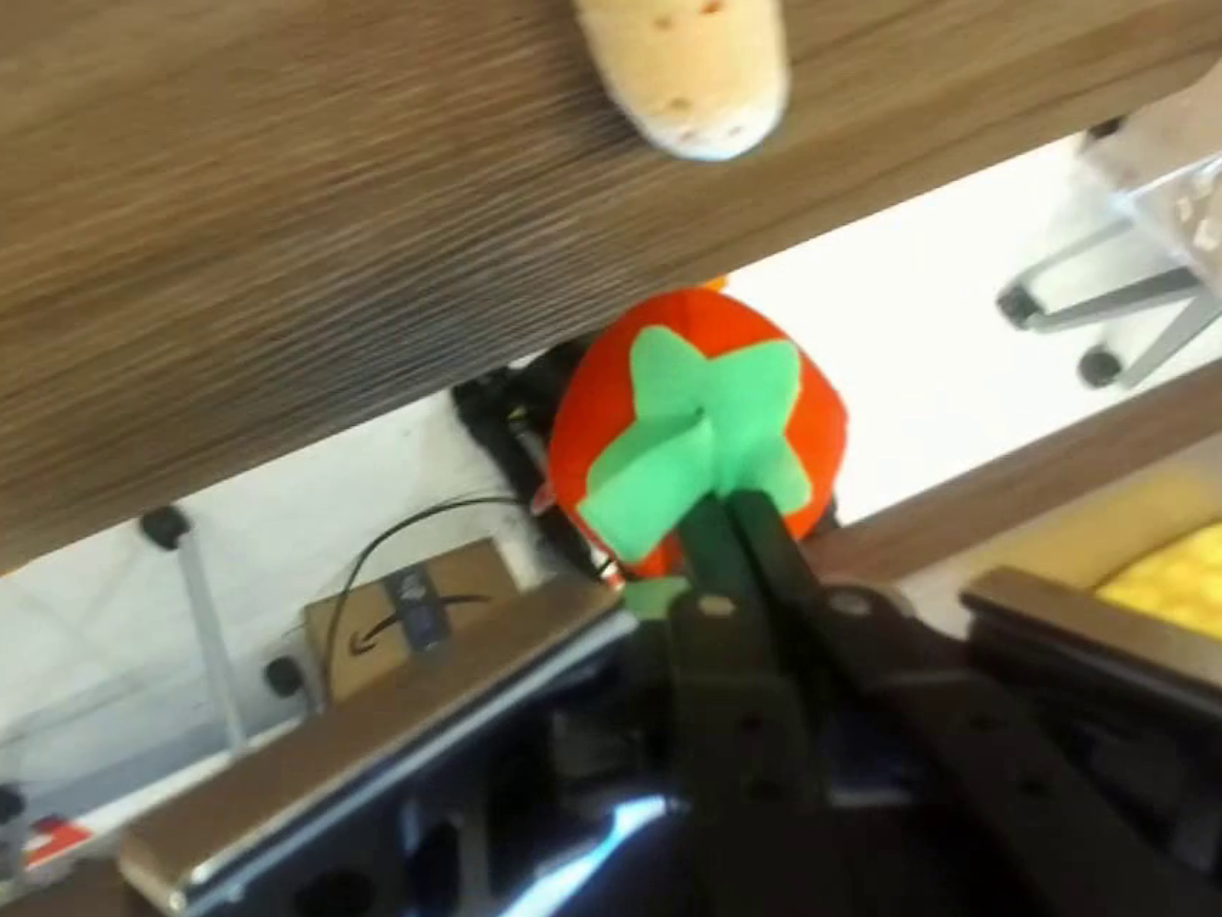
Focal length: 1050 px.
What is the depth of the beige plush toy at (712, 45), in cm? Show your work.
Physical span ≈ 4.0 cm
Opposite edges: (590, 45), (785, 45)
Span in the image = 785 - 590 = 195 px
Depth = focal length × physical span / span in the image = 1050 × 4.0 / 195 = 21.5 cm
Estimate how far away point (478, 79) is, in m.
0.224
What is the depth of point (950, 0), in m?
0.258
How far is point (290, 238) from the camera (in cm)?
23.5
